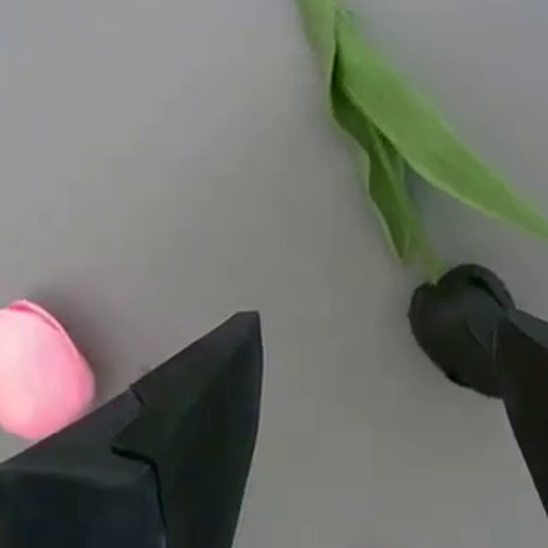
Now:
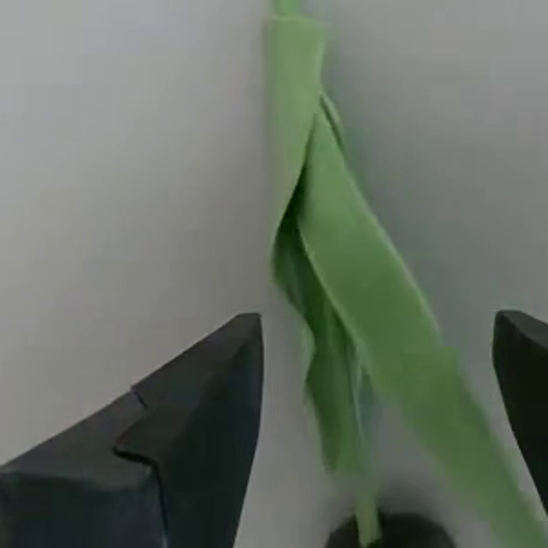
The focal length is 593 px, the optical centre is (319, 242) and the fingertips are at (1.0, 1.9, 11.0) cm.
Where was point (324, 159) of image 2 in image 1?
[352, 41]
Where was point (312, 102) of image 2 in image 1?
[331, 7]
